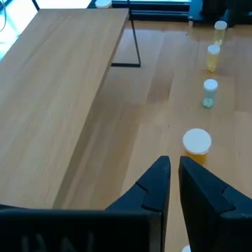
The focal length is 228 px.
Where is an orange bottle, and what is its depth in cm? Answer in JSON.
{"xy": [197, 143], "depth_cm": 36.2}
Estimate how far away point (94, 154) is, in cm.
44.1
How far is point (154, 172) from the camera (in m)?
0.084
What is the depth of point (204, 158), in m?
0.391
